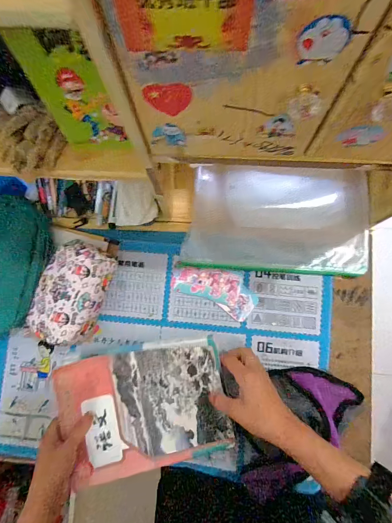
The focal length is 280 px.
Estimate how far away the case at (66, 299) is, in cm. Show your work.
Endpoints: (88, 243), (53, 346)
True size ≈ 18.2 cm
Apparent size = √((88 - 53)² + (346 - 243)²) = 109 px
Distance from the camera = focal length · true size / apparent size = 280 · 18.2 / 109 = 46.8 cm
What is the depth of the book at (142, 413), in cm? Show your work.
Endpoints: (60, 424), (223, 388)
True size ≈ 25.9 cm
Apparent size = √((223 - 60)² + (424 - 388)²) = 167 px
Distance from the camera = focal length · true size / apparent size = 280 · 25.9 / 167 = 43.4 cm
